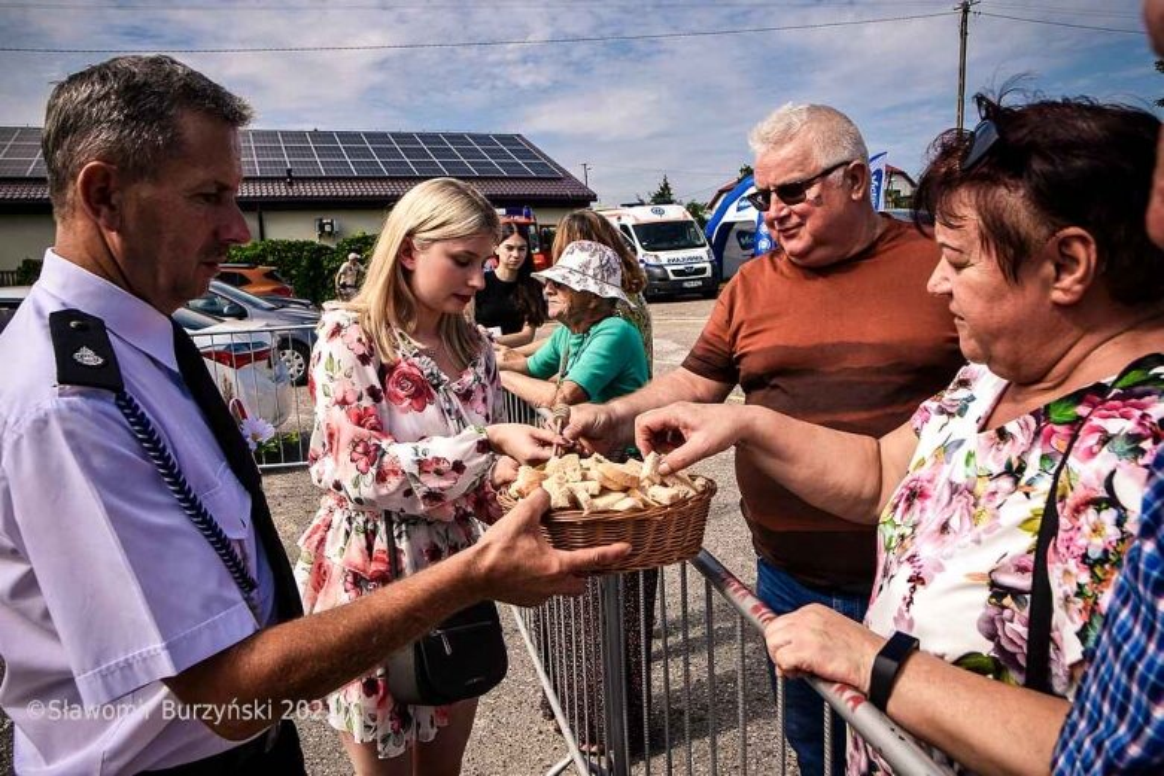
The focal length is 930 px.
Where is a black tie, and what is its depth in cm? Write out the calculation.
Pixel: (237, 466)
Edge pixels: (175, 323), (300, 615)
Span in the image = sqrt((300 - 175)^2 + (615 - 323)^2) = 318 px
Real span: about 36.0 cm
Distance = focal length * real span / span in the image = 930 * 36.0 / 318 = 105.3 cm
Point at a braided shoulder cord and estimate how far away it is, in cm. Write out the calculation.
Pixel: (187, 495)
Edge pixels: (118, 393), (258, 617)
Span in the image = sqrt((258 - 118)^2 + (617 - 393)^2) = 264 px
Real span: about 24.8 cm
Distance = focal length * real span / span in the image = 930 * 24.8 / 264 = 87.4 cm
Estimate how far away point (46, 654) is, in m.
0.869
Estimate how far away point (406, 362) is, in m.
1.449
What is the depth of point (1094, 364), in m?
0.882
